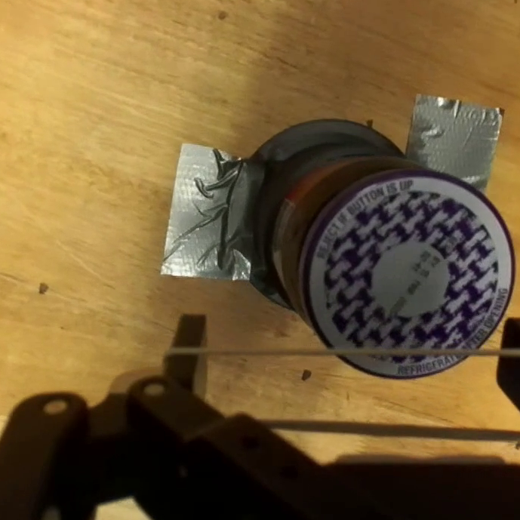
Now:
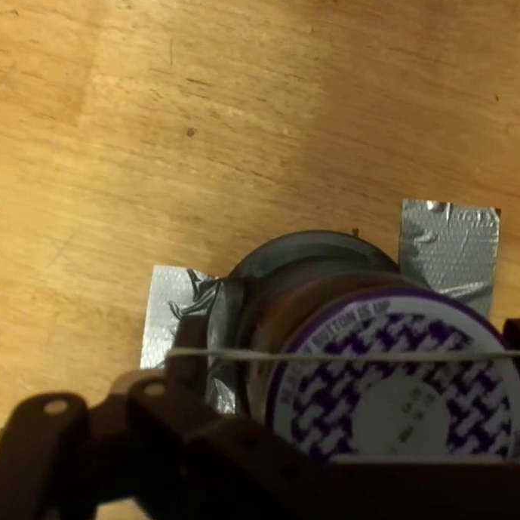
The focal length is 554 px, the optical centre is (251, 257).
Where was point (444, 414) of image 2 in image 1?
[445, 273]
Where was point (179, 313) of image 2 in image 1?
[203, 189]
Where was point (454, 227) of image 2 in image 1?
[460, 124]
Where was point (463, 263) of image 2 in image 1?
[463, 158]
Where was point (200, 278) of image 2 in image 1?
[224, 158]
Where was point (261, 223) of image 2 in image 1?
[283, 109]
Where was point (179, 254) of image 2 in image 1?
[205, 134]
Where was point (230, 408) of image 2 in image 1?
[246, 276]
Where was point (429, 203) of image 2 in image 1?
[440, 100]
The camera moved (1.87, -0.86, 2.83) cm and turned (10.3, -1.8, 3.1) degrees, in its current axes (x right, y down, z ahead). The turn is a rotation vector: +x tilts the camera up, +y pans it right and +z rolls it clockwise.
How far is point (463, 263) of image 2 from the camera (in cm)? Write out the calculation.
Same point in image 1: (463, 158)
Lens distortion: small
With the camera's turn undone = (463, 158) rotated by (-10.3, 1.8, -3.1) degrees = (476, 246)
Disparity in y = 246 − 263 = -17 px
Pixels from centre = 246 − 257 = -11 px
Depth = (focal length × move down − pixels from centre × move ahead) ÷ disparity = (554 × (-0.86) − (-11) × 2.83) ÷ (-17) = (-476.44 − (-31.13)) ÷ (-17) = -445.31 ÷ (-17) = 26.2 cm
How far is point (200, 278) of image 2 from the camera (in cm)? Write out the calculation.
Same point in image 1: (224, 158)
Lens distortion: small
With the camera's turn undone = (224, 158) rotated by (-10.3, 1.8, -3.1) degrees = (239, 260)
Disparity in x = 239 − 200 = 39 px
Pixels from centre = 239 − 251 = -12 px
Depth = (focal length × move right − pixels from centre × move ahead) ÷ disparity = (554 × 1.87 − (-12) × 2.83) ÷ 39 = (1035.98 − (-33.96)) ÷ 39 = 1069.94 ÷ 39 = 27.4 cm
